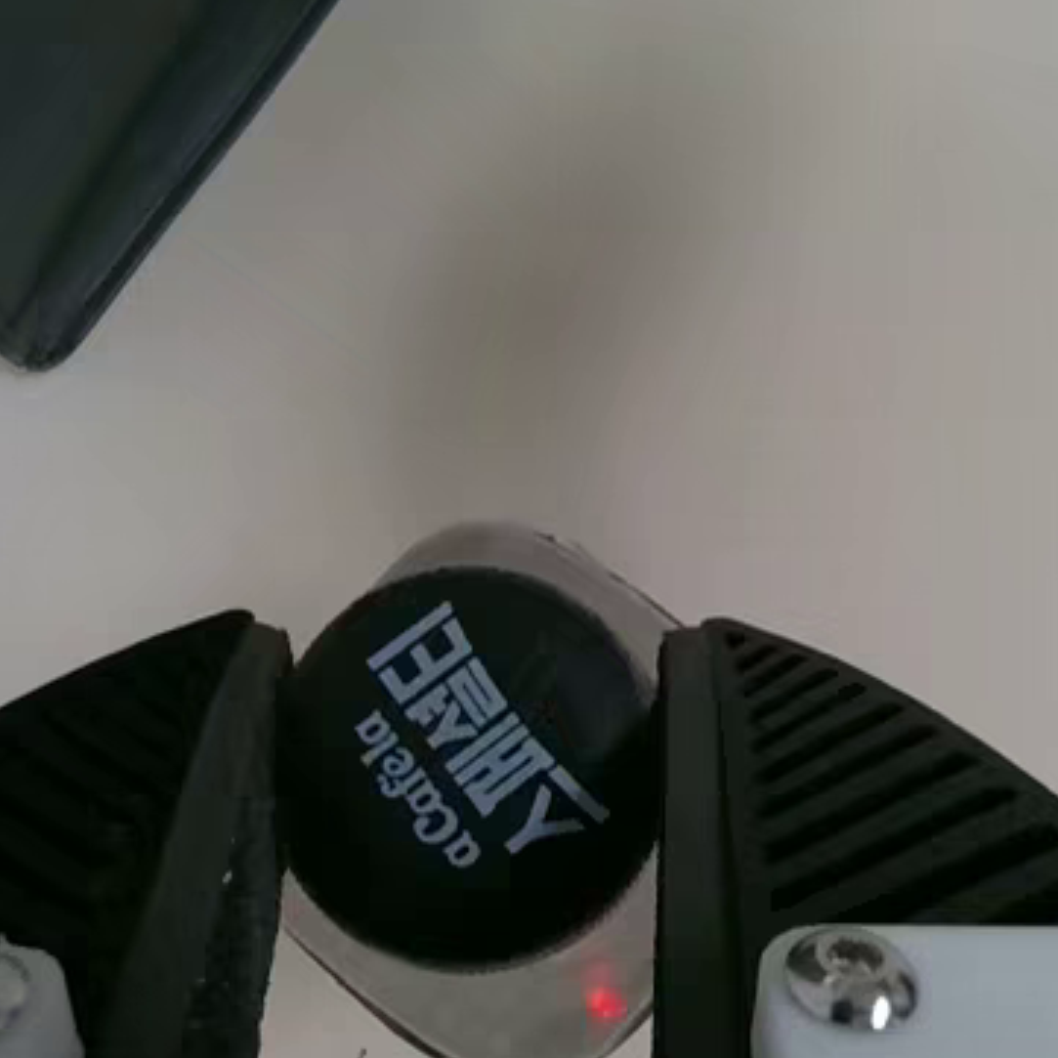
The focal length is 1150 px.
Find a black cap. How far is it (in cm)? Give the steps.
Location: (470, 795)
Edges: (468, 570), (468, 965)
Size in the image = 965 - 570 = 395 px
Actual size ~ 3.9 cm
Depth = focal length * actual size / size in the image = 1150 * 3.9 / 395 = 11.4 cm
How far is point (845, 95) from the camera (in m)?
0.34
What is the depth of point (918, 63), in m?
0.34
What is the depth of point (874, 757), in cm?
10.0
